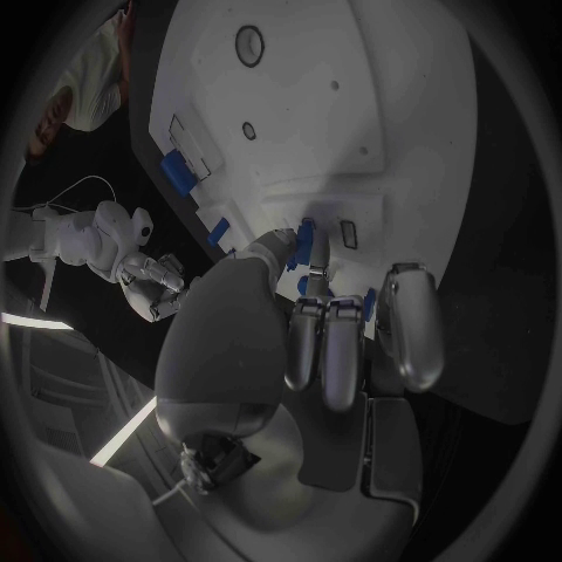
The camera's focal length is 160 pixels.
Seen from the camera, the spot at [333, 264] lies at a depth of sixteen centimetres.
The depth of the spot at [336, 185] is ten centimetres.
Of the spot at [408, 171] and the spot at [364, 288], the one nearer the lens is the spot at [408, 171].
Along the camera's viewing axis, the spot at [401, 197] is eight centimetres out.
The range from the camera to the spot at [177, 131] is twelve centimetres.
